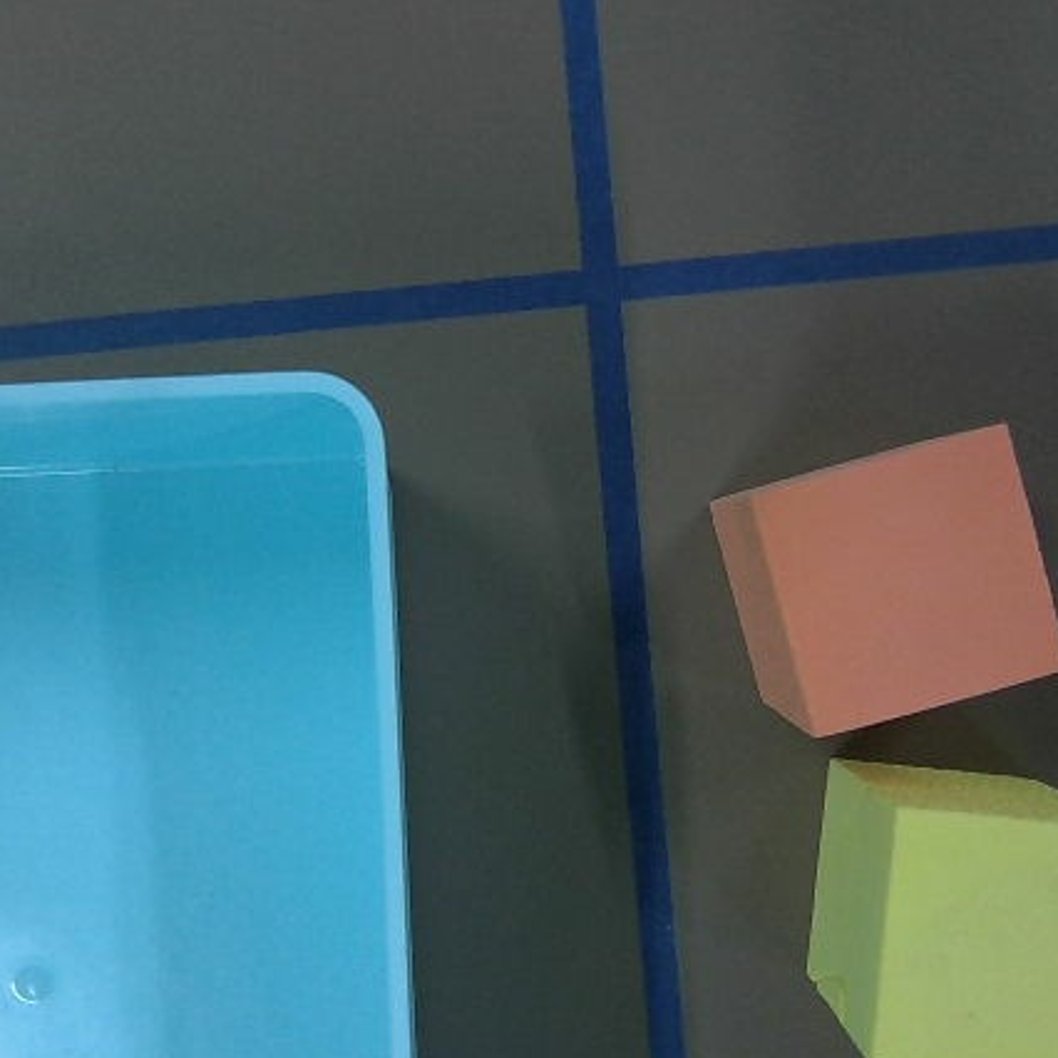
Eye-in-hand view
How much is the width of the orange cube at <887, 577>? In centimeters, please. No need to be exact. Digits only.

8

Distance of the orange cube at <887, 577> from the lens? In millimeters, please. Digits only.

272

